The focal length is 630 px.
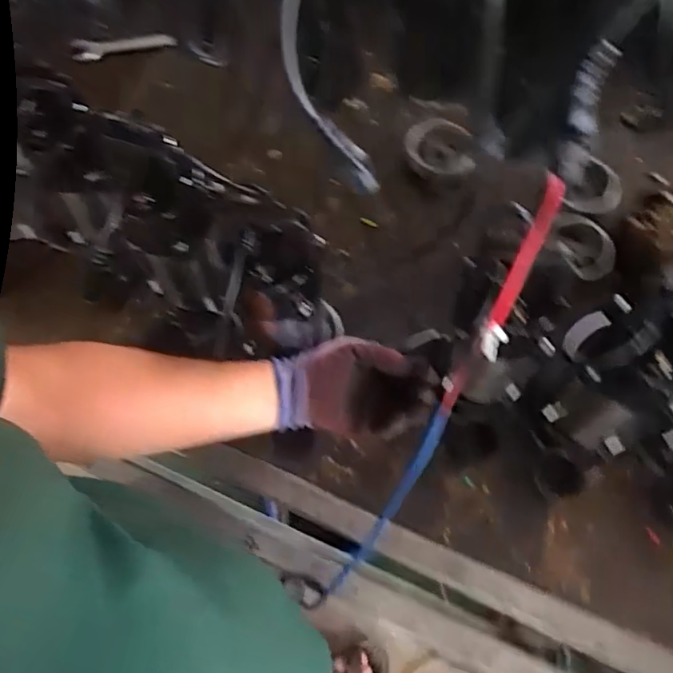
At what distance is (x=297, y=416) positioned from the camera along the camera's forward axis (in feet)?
2.13

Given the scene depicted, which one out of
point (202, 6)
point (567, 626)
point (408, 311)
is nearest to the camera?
point (202, 6)

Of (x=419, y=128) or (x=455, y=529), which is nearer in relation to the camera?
(x=455, y=529)

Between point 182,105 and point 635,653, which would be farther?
point 182,105

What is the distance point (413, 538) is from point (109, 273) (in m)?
0.49

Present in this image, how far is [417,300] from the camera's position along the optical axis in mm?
823

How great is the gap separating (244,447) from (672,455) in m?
0.49

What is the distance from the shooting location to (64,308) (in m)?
0.82

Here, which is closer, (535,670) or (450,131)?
(535,670)

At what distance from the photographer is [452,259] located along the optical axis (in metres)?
0.63

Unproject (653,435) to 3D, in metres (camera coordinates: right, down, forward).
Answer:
(0.353, 0.110, 0.696)

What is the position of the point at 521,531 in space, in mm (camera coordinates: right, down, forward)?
(213, 225, 719)

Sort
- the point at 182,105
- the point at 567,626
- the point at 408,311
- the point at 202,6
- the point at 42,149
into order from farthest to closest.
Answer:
the point at 182,105 → the point at 408,311 → the point at 567,626 → the point at 42,149 → the point at 202,6

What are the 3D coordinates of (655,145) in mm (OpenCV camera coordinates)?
(468, -281, 919)

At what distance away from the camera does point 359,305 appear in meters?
0.86

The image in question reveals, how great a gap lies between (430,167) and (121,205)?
44.5 cm

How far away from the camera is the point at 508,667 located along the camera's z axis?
2.164 ft

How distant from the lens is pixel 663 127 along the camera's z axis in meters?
0.92

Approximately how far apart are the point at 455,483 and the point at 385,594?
0.15 metres

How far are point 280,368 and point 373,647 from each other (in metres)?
0.94

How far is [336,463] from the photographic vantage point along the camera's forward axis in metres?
0.73

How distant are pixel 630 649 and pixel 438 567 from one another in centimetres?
21.1

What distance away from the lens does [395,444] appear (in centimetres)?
72.5
